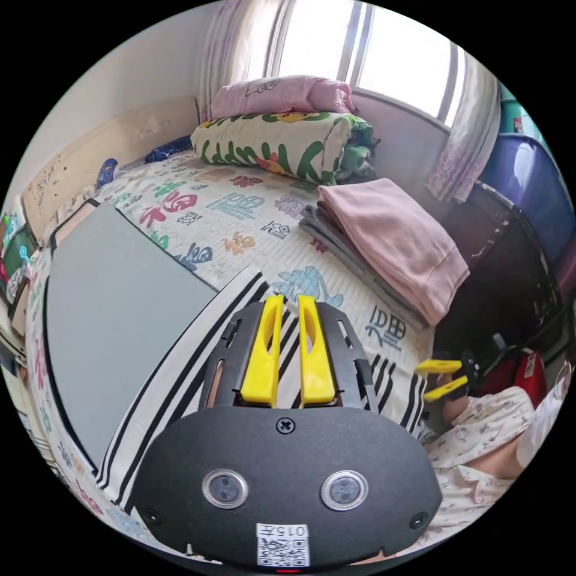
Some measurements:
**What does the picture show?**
A gripper with yellow fingers is held over a bed with folded clothes, rolled bedding and a grey board on it.

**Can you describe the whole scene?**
This is a fisheye view of a bed by a bright window with curtains. On the patterned bedspread are rolled bedding, a stack of folded clothes, a flat grey panel and a black-and-white striped cloth. A black gripper with yellow fingers is in front, and part of a person with another yellow-tipped gripper is at the right.

**Need to know how much deeper the patterned bedspread at (240, 222) is than the surface at (363, 266). Report lengths in meters. A rough figure will do. Digits only.**
0.08

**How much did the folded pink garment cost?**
Can't tell from the photo.

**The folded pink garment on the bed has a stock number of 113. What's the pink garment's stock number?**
It's 113.

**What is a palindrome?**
It's a word or phrase that reads the same backwards as forwards, such as "level".

**distance from the rolled quilt at (282, 144) to the patterned bedspread at (240, 222), in meters? A rough figure will do. Digits only.**
0.54

